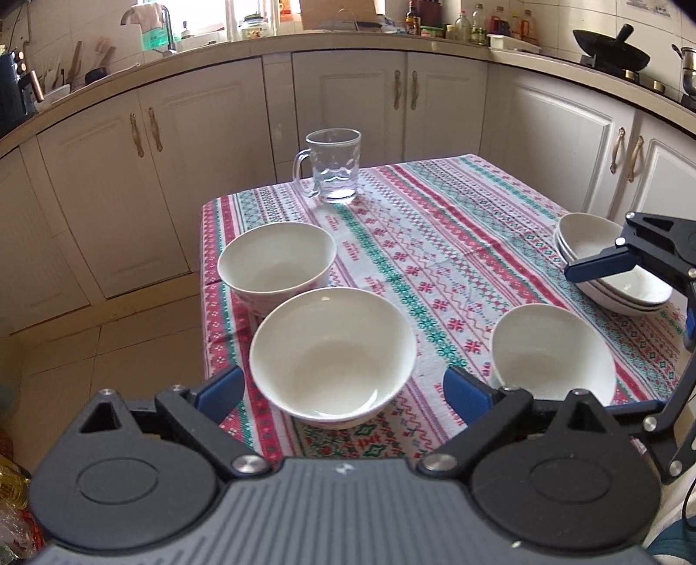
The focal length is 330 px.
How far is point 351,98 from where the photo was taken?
2.922 feet

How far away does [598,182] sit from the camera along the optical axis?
699 mm

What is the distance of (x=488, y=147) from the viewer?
112.6 cm

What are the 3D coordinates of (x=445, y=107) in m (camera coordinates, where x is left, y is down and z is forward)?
(-0.367, -0.676, 1.003)

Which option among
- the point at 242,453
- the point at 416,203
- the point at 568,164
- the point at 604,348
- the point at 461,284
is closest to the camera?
the point at 242,453

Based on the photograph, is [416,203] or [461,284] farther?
[416,203]

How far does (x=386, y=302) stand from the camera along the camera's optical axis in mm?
236

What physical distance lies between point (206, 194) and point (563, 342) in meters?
1.00

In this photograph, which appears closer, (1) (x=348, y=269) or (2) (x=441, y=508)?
(2) (x=441, y=508)

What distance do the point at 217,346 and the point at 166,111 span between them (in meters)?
0.81

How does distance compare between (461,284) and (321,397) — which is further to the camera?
(461,284)

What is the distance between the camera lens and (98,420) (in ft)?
0.24

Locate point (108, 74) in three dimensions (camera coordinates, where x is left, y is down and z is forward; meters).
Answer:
(0.955, -0.884, 0.812)

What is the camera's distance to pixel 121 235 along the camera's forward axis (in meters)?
0.88

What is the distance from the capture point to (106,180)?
74.7 centimetres

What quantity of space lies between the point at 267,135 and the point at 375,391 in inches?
34.94

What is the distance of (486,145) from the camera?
113.3cm

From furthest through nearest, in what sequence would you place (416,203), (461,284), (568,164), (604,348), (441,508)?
1. (568,164)
2. (416,203)
3. (461,284)
4. (604,348)
5. (441,508)

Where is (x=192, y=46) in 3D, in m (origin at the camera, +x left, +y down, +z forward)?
(0.602, -0.980, 0.900)

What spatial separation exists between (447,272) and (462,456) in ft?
0.97

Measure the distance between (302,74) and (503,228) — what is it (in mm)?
754

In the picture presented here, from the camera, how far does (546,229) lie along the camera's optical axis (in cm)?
40.0

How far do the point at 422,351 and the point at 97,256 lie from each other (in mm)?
1114
